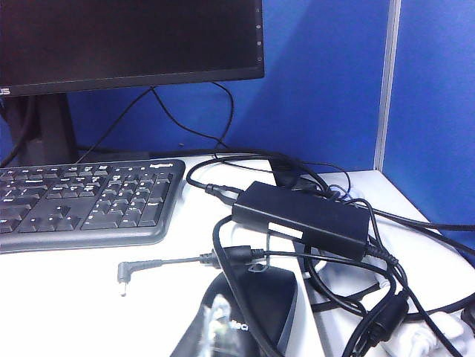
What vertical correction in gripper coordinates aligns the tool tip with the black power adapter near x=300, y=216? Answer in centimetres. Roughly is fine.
down: 12 cm
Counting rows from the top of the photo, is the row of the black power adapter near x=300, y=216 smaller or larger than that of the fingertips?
smaller
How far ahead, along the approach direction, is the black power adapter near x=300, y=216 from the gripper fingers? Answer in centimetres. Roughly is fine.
about 20 cm
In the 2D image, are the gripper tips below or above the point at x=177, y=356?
above
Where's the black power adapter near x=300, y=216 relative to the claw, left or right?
right
